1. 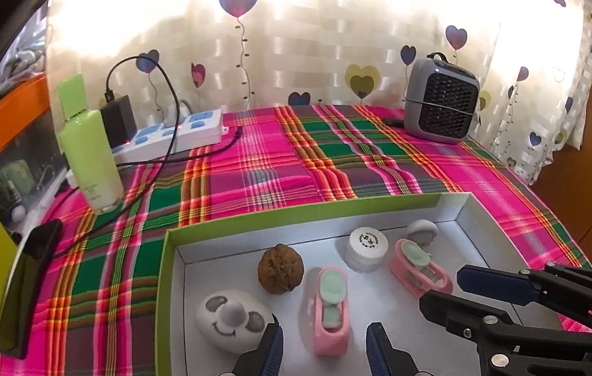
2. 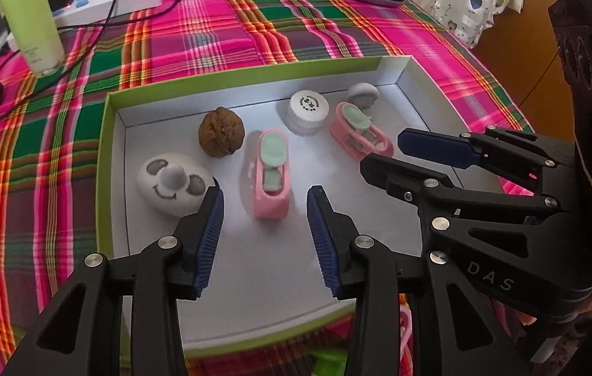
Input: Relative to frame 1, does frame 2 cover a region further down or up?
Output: Down.
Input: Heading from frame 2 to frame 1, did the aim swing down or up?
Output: Up.
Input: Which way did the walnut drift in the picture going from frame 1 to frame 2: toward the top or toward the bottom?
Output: Toward the top.
